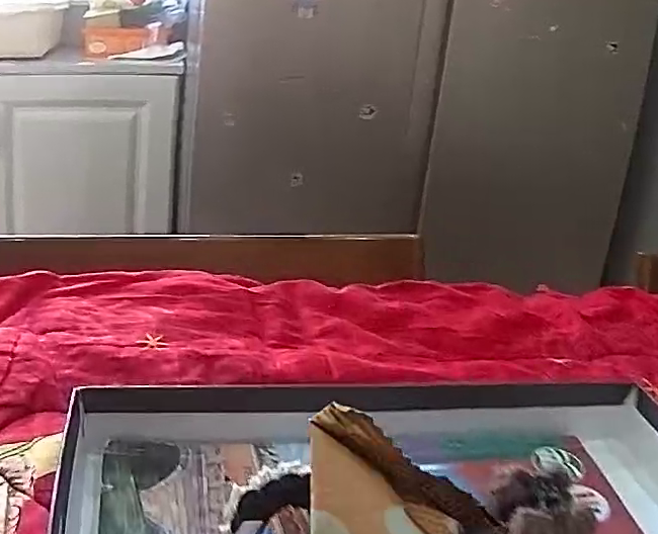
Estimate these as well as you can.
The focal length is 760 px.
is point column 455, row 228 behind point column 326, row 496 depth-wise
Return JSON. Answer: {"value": true}
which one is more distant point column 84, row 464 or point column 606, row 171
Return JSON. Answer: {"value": "point column 606, row 171"}
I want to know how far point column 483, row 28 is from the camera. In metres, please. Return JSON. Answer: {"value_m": 1.36}
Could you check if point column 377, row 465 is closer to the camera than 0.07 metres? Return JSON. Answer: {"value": false}
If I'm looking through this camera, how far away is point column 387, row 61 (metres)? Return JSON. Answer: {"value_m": 1.35}
